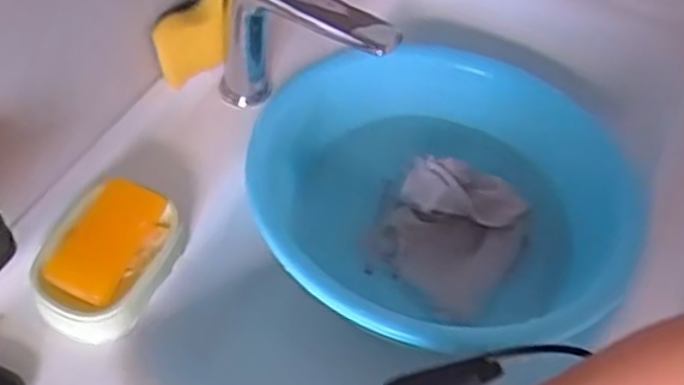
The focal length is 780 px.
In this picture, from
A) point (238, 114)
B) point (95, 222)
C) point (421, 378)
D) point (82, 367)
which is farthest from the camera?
point (238, 114)

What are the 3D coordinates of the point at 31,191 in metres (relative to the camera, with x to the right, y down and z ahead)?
(-0.288, -0.001, 0.700)

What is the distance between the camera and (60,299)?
1.953 feet

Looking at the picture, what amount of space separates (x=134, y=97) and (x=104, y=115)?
34 millimetres

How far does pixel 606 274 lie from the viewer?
2.469 feet

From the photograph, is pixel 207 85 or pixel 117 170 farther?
pixel 207 85

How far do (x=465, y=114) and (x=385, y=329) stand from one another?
1.096 feet

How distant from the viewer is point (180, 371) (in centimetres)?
70.1

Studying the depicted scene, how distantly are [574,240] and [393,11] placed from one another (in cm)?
40.1

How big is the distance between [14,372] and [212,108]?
32.2cm

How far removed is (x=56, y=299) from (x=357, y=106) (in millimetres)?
387

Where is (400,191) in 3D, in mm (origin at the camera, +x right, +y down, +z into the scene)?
(60, -2, 809)

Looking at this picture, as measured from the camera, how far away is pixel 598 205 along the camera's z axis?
2.577 feet

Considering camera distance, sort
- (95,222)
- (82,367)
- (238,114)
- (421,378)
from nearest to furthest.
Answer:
(421,378)
(82,367)
(95,222)
(238,114)

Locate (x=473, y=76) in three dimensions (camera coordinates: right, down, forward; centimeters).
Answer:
(14.3, -12.8, 86.3)

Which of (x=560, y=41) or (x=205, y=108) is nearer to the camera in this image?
(x=205, y=108)

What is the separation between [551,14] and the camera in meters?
0.952

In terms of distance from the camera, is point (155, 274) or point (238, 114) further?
point (238, 114)

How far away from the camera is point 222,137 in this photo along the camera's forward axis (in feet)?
2.547

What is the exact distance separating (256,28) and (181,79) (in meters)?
0.098

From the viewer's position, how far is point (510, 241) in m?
0.793

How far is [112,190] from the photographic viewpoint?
2.170 ft

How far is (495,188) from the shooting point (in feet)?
2.695
